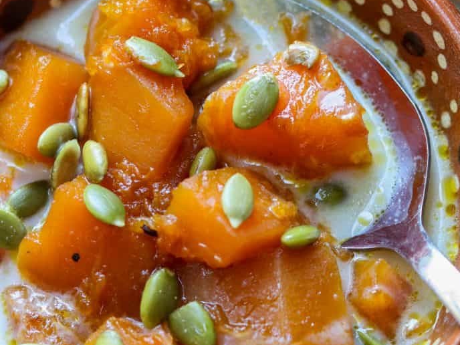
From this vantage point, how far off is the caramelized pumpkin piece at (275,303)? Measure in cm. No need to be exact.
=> Approx. 29 cm
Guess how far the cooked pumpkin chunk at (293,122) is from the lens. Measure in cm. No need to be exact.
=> Approx. 31 cm
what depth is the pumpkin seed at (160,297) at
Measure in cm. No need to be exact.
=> Approx. 30 cm
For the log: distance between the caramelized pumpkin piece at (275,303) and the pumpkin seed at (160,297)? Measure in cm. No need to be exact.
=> Approx. 3 cm
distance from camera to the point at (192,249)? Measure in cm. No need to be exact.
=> Approx. 30 cm
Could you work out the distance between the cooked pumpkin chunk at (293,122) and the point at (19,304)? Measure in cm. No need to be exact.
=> Approx. 8 cm
